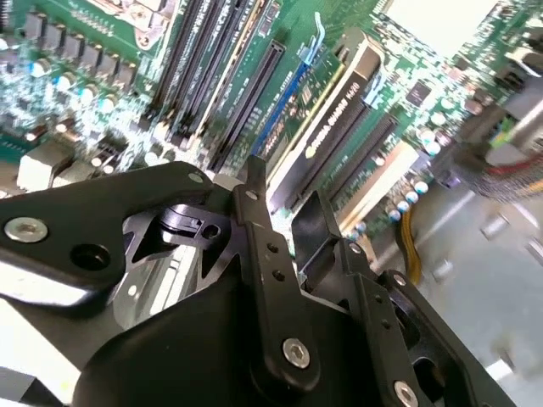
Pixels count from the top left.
What's the depth of the point at [539, 131] in this frame? Tell me briefly. That's 18.1 centimeters.
From where this photo was taken, how far away is the point at [204, 291]? Tell me briefly. I'd say 7.7 centimeters.
Find the depth of the gpu at [334, 114]. Tell me briefly. Approximately 13.7 centimeters.
